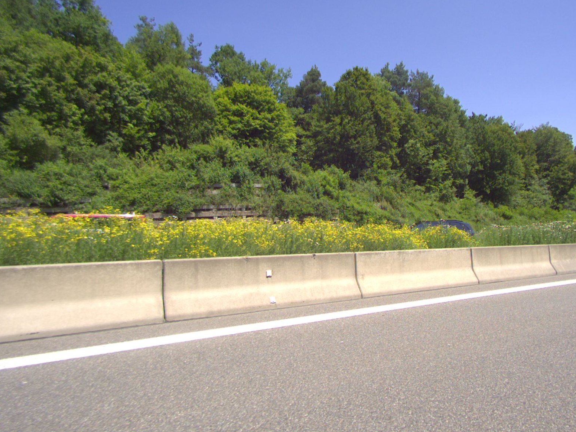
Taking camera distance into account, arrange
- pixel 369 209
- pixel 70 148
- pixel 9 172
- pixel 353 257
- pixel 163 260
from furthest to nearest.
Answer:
pixel 369 209 → pixel 70 148 → pixel 9 172 → pixel 353 257 → pixel 163 260

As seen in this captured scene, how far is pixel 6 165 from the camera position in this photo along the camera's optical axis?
2424cm

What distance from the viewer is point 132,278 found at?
5180 millimetres

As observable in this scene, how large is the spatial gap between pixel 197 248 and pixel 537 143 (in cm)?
9153

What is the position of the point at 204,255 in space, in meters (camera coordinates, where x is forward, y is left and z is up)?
(5.86, 1.32, -0.59)

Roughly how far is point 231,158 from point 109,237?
2650 cm

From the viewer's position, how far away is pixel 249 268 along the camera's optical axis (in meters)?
6.03

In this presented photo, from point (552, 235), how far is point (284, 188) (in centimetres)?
2382

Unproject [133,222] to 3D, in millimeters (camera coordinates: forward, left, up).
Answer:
(6105, 2502, -97)

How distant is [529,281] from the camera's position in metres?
8.36

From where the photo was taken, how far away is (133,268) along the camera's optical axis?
5.23 meters

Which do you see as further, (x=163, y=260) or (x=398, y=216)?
(x=398, y=216)

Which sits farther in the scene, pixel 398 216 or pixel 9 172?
pixel 398 216

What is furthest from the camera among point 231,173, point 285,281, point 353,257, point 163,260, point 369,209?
point 369,209

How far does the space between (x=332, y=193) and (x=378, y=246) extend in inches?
1115

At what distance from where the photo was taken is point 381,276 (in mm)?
7262

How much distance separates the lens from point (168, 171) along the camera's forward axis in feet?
94.1

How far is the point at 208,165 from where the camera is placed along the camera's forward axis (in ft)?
98.3

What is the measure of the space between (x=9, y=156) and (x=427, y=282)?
2647cm

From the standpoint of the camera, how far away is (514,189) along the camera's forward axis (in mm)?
54035

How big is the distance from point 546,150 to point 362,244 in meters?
84.7

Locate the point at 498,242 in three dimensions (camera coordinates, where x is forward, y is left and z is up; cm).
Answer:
(924, -550, -67)

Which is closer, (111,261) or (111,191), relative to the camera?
(111,261)
